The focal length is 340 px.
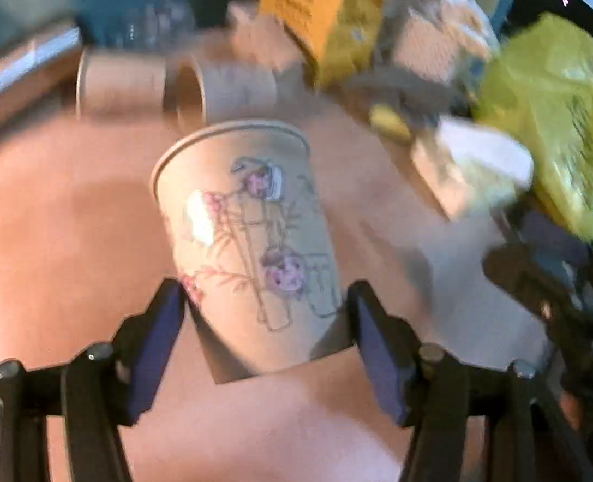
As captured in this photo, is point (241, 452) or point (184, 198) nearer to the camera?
point (184, 198)

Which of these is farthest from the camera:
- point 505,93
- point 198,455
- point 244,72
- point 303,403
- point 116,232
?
point 505,93

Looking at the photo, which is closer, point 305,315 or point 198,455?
point 305,315

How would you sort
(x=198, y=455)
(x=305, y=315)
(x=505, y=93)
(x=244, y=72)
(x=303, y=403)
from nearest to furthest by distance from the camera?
(x=305, y=315), (x=198, y=455), (x=303, y=403), (x=244, y=72), (x=505, y=93)

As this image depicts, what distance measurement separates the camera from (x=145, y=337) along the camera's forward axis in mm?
84

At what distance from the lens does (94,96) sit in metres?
0.236

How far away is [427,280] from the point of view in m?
0.281

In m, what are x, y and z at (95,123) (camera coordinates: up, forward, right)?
(0.112, 0.270, -0.195)

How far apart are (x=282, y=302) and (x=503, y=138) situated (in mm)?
310

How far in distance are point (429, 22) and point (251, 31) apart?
22.6 centimetres

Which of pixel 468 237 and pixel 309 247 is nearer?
pixel 309 247

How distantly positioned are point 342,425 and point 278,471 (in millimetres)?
53

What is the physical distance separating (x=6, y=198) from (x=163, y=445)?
0.235 m

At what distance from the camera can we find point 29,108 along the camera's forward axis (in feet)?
0.805

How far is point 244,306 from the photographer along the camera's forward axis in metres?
0.104

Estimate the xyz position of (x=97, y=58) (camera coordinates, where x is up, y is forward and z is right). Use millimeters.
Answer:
(163, 231, -178)

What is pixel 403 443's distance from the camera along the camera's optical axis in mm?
205

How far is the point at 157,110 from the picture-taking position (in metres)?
0.281

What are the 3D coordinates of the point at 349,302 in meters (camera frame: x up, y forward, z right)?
(-0.023, 0.121, 0.020)

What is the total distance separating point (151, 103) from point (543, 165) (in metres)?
0.431

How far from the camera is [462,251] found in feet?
1.020

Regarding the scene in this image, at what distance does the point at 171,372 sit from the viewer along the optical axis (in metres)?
0.192

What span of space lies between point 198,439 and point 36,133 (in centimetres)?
30.9
